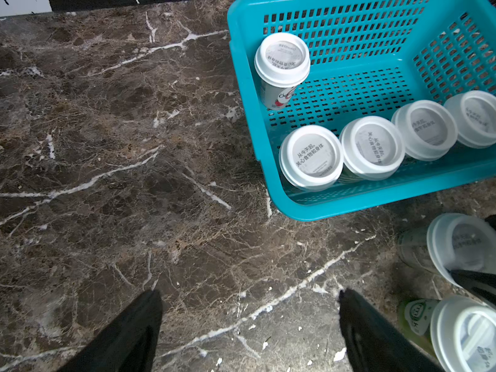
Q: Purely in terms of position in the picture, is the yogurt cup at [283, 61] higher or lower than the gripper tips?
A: higher
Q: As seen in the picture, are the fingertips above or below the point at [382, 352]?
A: above
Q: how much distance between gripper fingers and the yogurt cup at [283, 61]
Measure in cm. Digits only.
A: 26.9
